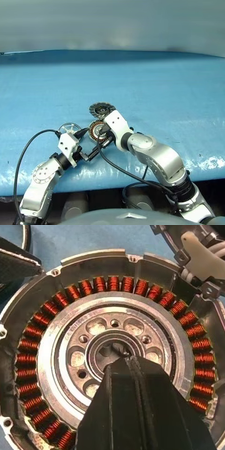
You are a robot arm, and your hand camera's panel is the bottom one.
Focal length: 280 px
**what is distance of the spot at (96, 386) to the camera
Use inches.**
Around 4.6 in

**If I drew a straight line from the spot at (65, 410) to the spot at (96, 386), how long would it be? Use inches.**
Around 0.6 in

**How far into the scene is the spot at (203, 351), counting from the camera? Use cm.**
Around 11.8 cm

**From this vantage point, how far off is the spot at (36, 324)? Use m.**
Around 0.121 m

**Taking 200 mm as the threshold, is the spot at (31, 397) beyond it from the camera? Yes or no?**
No

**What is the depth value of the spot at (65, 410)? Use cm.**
Around 11.0 cm

